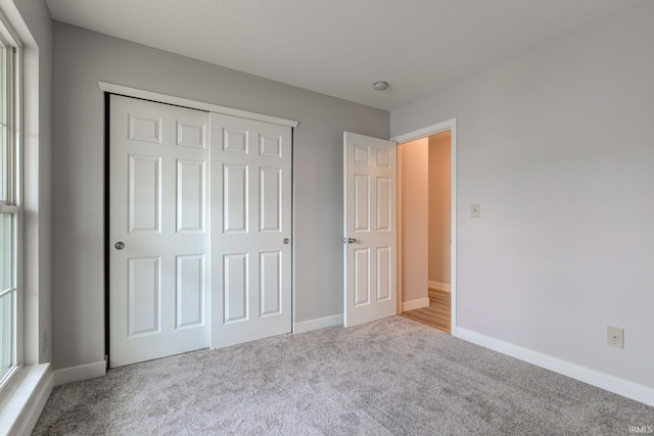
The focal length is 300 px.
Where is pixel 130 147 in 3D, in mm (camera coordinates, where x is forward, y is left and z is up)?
(2252, 1494, 536)

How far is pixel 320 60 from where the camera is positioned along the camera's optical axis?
2498mm

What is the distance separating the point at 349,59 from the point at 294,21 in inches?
24.5

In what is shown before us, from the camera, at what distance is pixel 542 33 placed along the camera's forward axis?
212 centimetres

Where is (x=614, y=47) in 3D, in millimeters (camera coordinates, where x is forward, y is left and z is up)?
(1944, -1887, 1119)

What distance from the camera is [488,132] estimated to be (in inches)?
104

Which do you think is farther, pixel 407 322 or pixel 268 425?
pixel 407 322

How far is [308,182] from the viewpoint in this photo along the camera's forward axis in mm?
3043

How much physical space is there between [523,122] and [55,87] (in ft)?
11.4

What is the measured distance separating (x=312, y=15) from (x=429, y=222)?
3.95 meters

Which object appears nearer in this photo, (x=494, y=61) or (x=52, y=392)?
(x=52, y=392)

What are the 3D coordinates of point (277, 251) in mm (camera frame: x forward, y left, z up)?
(2873, 480, -327)

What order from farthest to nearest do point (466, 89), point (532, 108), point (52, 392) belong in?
point (466, 89), point (532, 108), point (52, 392)

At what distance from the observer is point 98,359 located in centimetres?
210

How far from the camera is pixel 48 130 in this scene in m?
1.92

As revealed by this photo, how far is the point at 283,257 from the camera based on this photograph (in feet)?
9.54

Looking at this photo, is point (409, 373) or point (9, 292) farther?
point (409, 373)

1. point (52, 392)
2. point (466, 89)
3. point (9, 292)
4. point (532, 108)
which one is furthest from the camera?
point (466, 89)

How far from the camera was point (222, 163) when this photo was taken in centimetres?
258

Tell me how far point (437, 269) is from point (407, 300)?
60.2 inches

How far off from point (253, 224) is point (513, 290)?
7.60 ft

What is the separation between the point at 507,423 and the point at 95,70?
11.4ft

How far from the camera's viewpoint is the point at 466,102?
2822 millimetres
